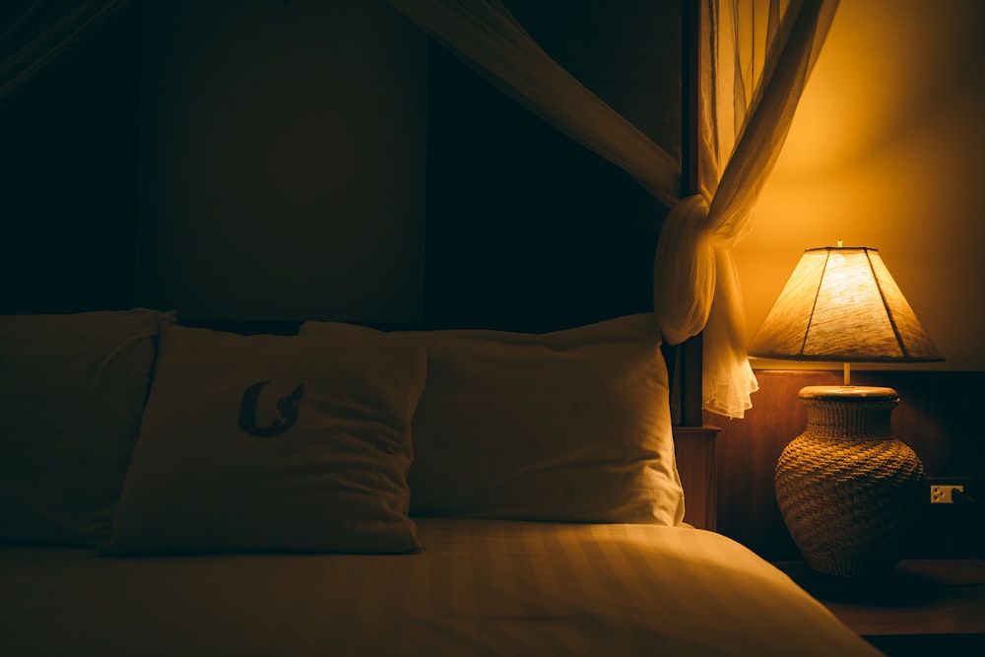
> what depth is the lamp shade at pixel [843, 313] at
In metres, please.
About 1.951 m
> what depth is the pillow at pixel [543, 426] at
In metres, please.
About 1.806 m
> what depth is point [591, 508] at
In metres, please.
About 1.761 m
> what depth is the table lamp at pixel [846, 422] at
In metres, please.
About 1.941 m
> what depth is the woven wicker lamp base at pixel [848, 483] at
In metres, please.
About 1.884 m
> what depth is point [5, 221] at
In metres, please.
About 2.060 m
